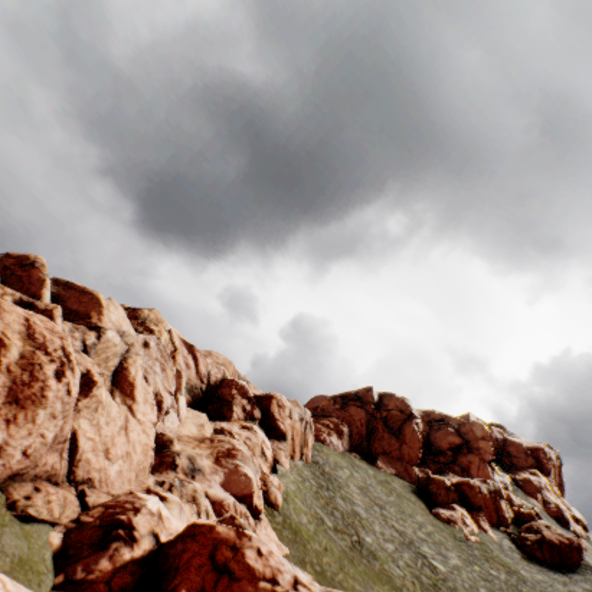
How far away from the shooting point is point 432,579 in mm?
34937

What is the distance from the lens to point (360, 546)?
1354 inches

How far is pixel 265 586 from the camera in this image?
12.3 m

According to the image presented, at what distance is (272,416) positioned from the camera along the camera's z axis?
140ft

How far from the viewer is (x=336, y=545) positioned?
32.1m

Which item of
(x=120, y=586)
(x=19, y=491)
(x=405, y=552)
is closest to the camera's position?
(x=120, y=586)

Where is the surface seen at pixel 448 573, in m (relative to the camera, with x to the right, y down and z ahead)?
(13.14, 24.16, 37.29)

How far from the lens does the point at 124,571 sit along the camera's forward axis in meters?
12.4

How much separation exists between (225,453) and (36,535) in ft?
54.7

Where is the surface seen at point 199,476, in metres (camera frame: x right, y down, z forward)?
(-5.64, 10.70, 25.67)

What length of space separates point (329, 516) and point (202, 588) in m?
26.8

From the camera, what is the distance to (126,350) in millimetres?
22413

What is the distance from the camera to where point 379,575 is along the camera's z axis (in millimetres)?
31804

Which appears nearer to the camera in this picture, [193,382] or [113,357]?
[113,357]

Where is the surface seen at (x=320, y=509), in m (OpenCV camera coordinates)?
(2.03, 17.99, 36.46)

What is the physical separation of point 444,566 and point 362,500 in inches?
360

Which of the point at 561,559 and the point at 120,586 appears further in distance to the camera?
the point at 561,559

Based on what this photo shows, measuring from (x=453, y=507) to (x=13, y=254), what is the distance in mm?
53404

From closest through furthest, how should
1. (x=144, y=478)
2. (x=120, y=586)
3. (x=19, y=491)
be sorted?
1. (x=120, y=586)
2. (x=19, y=491)
3. (x=144, y=478)

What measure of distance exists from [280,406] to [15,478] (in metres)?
32.0

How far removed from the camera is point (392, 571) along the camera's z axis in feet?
110

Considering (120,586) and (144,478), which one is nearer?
(120,586)

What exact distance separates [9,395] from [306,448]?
3569cm
